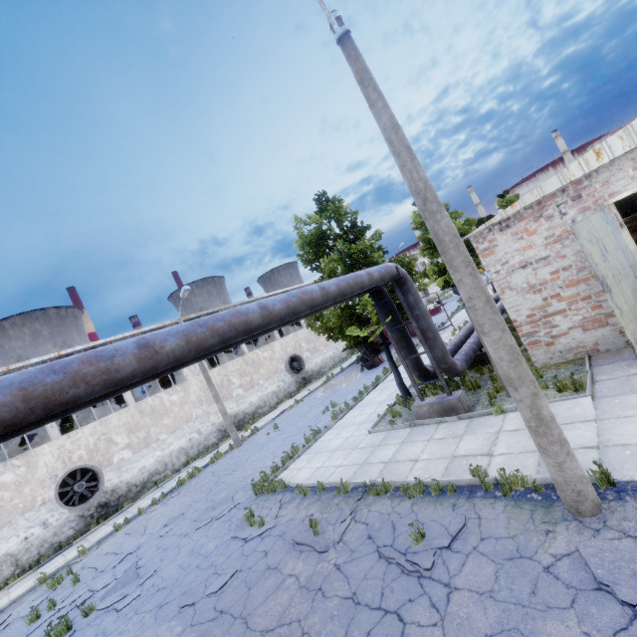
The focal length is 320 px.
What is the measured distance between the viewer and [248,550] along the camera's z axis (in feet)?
27.3

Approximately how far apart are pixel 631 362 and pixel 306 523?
31.2ft

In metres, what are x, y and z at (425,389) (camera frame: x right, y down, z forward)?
(4.34, 2.89, 12.92)

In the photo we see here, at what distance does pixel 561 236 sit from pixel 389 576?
1000 centimetres

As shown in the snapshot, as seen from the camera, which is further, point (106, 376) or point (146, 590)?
point (146, 590)

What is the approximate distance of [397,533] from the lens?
6328mm

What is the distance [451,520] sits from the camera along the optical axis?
5941mm

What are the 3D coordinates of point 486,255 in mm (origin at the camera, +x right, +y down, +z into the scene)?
(5710, -2152, 10844)

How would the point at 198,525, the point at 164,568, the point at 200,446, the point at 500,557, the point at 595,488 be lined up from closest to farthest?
the point at 500,557 < the point at 595,488 < the point at 164,568 < the point at 198,525 < the point at 200,446

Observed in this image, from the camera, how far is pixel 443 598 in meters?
4.68

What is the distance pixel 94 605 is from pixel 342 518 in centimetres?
803

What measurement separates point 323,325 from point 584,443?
8.93m

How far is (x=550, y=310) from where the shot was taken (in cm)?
1014

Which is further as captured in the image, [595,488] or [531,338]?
[531,338]

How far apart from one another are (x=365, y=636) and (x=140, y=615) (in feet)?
21.2

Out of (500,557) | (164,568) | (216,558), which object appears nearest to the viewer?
(500,557)

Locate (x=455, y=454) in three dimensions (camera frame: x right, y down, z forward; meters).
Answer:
(3.47, 3.44, 8.07)

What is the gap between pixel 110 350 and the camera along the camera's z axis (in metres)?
4.08

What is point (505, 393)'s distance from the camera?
10.1 m

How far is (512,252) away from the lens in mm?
10367

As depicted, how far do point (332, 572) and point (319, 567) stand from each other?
41 centimetres

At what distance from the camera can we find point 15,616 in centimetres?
1125
